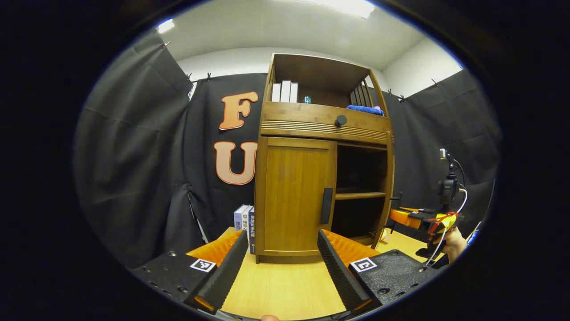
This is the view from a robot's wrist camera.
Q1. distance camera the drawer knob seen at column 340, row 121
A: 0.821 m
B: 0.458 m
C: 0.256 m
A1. B

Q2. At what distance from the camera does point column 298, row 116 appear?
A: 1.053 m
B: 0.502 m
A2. B

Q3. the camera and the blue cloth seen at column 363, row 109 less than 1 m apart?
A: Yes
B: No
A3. A

